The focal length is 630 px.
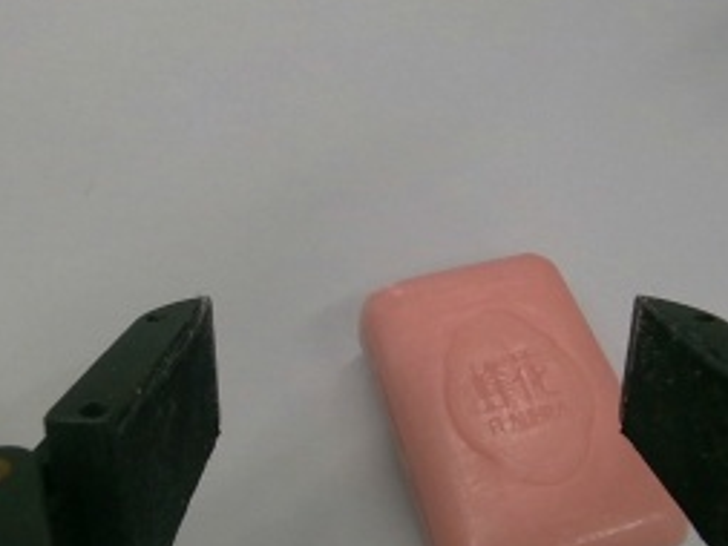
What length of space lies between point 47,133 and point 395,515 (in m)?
0.18

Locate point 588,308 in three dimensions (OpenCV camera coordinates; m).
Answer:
(0.066, 0.011, 0.184)

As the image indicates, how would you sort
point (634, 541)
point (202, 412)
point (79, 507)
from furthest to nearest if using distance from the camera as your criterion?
point (634, 541), point (202, 412), point (79, 507)

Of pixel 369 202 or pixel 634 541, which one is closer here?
pixel 634 541

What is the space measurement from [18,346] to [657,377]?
16.3 centimetres

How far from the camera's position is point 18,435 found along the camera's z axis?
159 millimetres

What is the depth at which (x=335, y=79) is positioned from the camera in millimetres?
243

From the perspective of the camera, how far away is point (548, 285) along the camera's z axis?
0.15 meters

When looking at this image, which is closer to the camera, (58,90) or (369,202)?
(369,202)

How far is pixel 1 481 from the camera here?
0.06 m

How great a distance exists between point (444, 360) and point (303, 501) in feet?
0.16

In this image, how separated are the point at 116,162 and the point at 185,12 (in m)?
0.09

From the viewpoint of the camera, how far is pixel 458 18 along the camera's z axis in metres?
0.27

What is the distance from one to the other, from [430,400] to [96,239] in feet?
0.40

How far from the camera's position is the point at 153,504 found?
7.3cm

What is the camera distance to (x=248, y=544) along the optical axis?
0.472 ft

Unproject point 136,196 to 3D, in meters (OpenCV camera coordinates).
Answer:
(-0.076, -0.025, 0.207)

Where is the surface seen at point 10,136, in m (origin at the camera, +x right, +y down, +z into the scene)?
(-0.127, -0.049, 0.223)

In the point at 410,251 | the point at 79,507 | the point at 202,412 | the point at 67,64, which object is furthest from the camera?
the point at 67,64

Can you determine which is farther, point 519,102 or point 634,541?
point 519,102

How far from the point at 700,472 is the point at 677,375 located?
1.3cm

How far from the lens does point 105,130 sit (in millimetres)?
225

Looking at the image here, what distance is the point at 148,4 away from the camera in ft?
0.89
